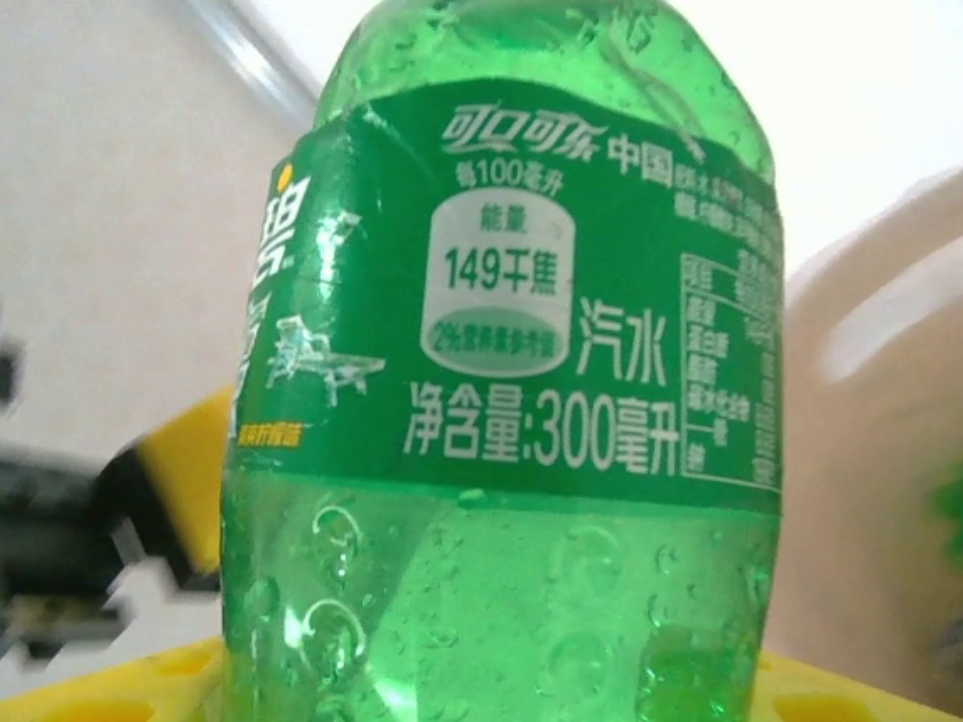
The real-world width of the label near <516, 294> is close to 3 cm.
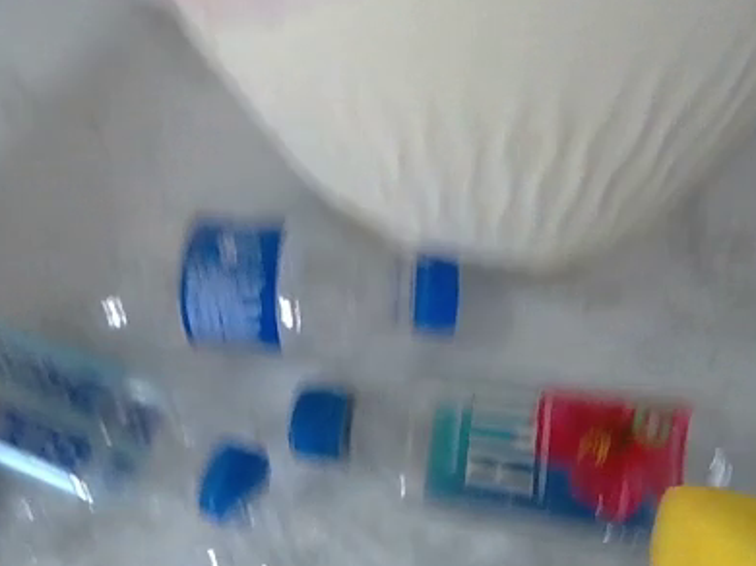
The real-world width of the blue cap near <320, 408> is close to 2 cm.
